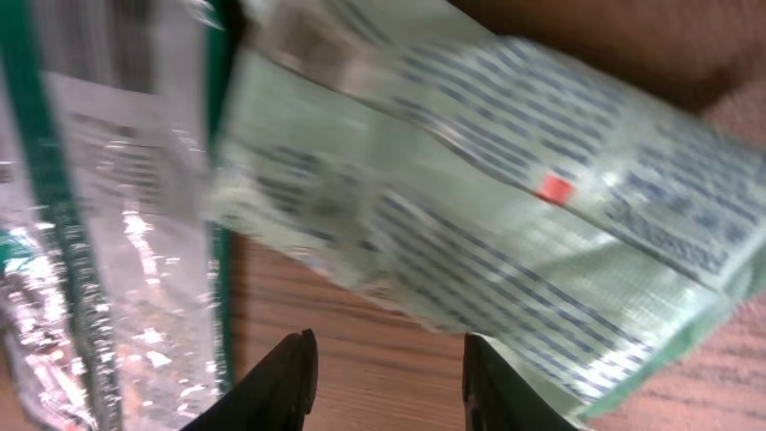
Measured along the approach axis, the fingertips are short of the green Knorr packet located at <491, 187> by 1 cm.
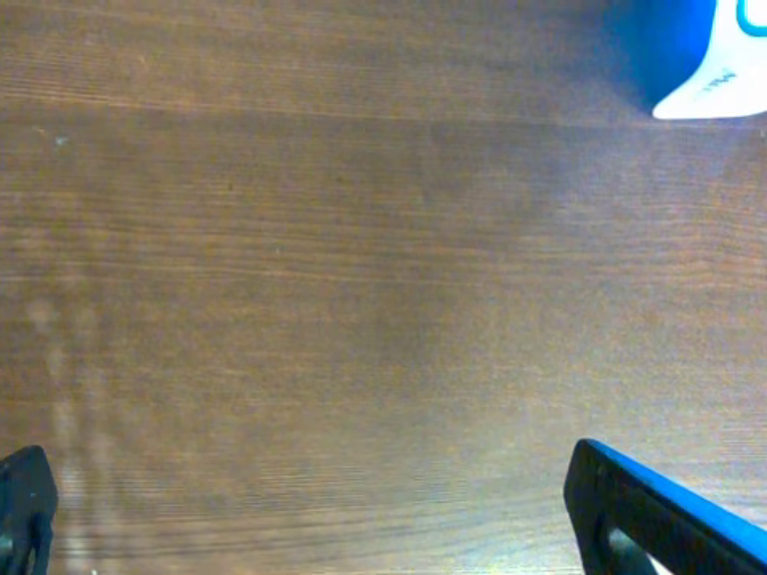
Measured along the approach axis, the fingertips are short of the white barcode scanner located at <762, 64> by 25 cm.
